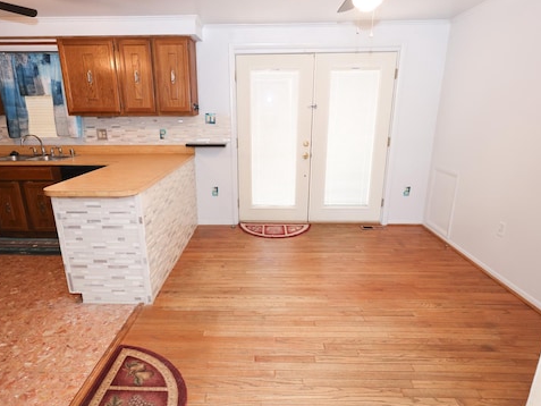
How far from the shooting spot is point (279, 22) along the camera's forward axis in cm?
367

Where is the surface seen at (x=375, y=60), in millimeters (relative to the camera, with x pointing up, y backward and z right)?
(1665, -3873, 1227)

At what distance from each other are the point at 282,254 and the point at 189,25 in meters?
2.61

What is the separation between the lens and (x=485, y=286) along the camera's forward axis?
2865 mm

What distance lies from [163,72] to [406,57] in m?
2.79

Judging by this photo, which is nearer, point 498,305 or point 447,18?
point 498,305

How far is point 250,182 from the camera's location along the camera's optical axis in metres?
4.19

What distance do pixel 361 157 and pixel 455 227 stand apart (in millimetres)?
1343

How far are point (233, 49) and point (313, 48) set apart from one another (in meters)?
0.94

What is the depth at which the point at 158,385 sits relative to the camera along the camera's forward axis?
5.69ft

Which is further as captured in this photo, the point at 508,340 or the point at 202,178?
the point at 202,178

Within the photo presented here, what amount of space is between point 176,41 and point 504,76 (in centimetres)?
315

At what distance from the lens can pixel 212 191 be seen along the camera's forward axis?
4.17 meters

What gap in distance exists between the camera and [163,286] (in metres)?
2.73

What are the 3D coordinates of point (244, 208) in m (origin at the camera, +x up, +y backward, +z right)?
(-0.07, -4.28, -0.36)

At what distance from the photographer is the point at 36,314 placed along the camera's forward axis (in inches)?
89.8

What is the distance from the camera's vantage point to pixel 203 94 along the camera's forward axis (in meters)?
3.89

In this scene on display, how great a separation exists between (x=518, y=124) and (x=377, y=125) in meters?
1.50

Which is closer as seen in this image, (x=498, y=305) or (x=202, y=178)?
(x=498, y=305)

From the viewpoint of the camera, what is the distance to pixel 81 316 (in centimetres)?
228

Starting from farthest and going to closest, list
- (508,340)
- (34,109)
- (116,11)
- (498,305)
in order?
(34,109) > (116,11) > (498,305) > (508,340)

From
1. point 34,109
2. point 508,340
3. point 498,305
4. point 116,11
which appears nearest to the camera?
point 508,340

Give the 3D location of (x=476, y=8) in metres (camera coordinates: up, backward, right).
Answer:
(1.90, -3.31, 2.02)
